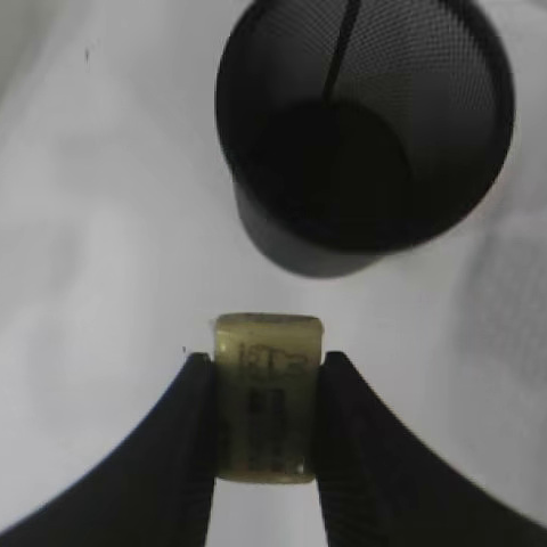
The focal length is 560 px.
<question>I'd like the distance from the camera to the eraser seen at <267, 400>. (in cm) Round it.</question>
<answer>11 centimetres.</answer>
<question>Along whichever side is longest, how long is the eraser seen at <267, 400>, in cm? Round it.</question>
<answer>3 centimetres.</answer>
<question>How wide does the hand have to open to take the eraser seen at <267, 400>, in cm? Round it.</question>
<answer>2 centimetres.</answer>
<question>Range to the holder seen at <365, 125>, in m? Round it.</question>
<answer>0.24 metres.</answer>
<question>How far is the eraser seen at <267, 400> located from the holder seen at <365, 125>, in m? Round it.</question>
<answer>0.17 metres.</answer>
